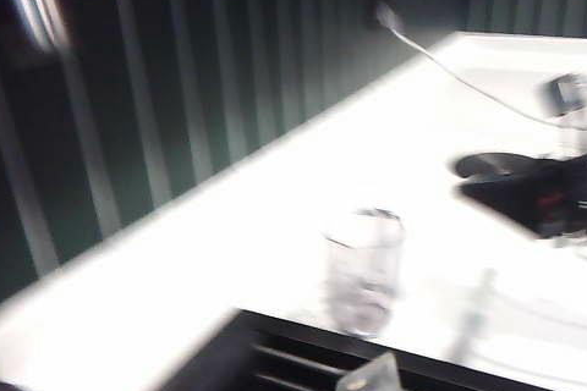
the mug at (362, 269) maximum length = 12.4 cm
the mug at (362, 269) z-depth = 48.8 cm
